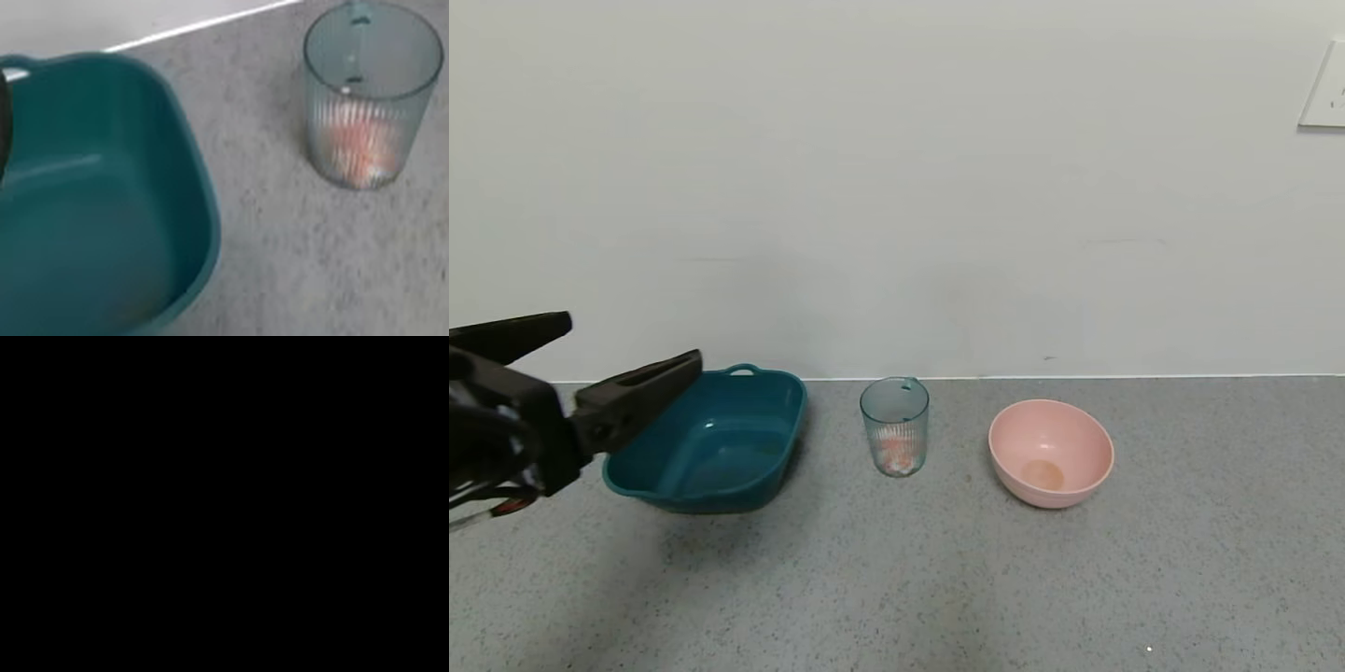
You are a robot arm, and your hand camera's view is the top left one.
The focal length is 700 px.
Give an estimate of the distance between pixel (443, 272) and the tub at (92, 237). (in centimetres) 23.2
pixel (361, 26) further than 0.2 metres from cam yep
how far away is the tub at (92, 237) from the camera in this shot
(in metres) 0.479
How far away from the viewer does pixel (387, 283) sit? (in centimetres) 45.2
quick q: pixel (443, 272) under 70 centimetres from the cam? yep
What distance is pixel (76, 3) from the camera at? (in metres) 0.538
